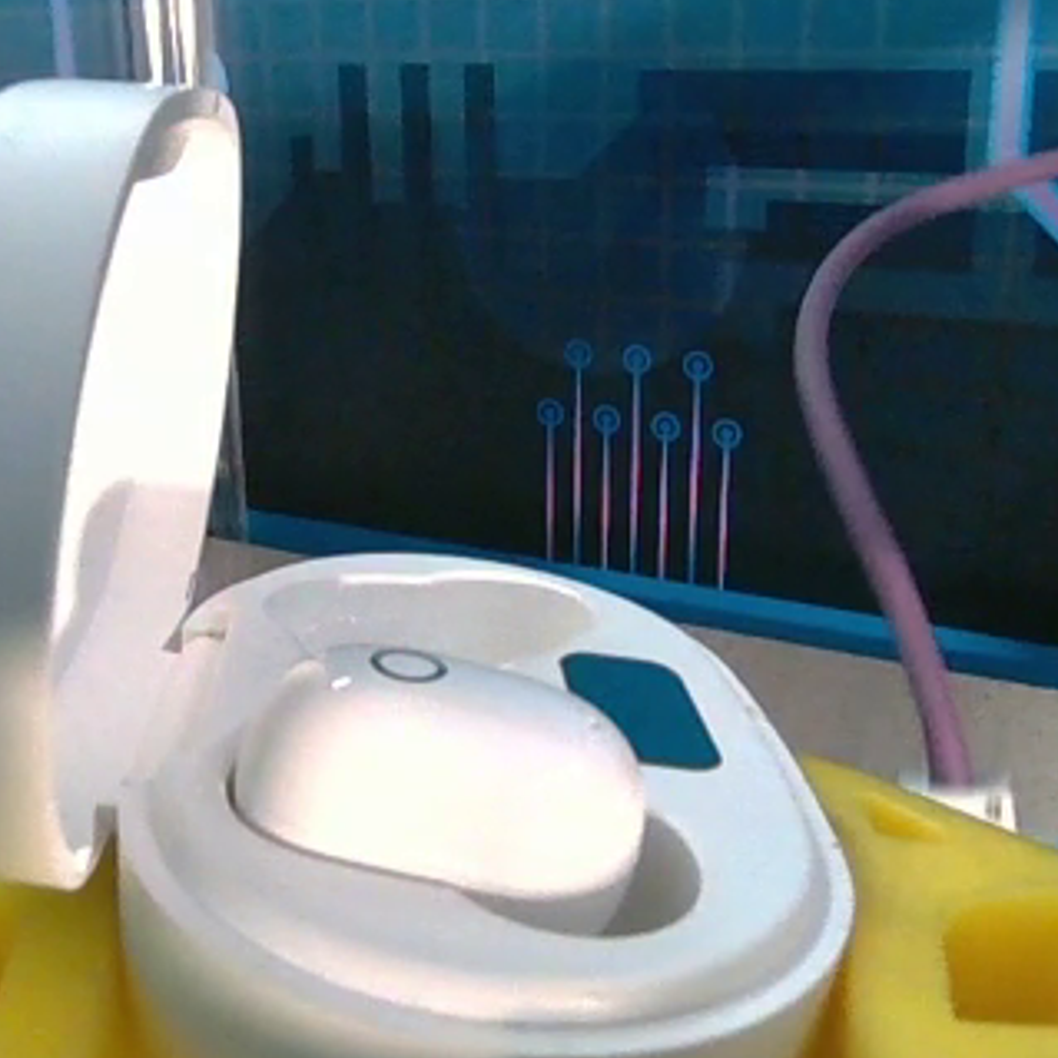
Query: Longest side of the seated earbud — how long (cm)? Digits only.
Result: 2.2
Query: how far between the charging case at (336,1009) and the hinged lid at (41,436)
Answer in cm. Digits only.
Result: 2.7
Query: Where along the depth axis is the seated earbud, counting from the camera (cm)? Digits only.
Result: 6.5
